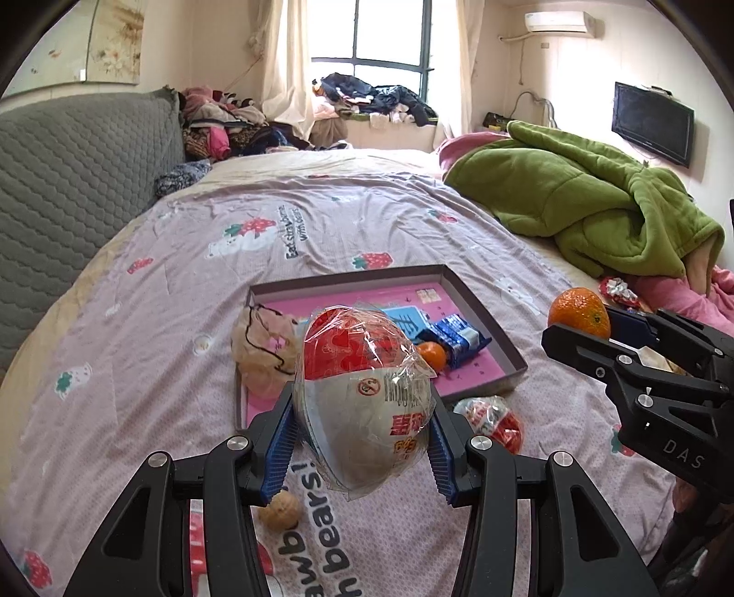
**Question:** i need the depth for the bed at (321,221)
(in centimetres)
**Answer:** around 59.4 cm

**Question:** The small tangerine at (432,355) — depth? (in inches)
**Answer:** around 11.1 in

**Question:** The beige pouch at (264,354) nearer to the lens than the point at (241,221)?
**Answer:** yes

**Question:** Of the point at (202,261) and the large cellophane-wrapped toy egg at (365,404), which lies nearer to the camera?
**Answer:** the large cellophane-wrapped toy egg at (365,404)

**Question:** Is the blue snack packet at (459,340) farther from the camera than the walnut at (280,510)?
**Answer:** yes

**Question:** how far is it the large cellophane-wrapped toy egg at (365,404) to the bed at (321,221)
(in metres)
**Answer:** around 0.571 m

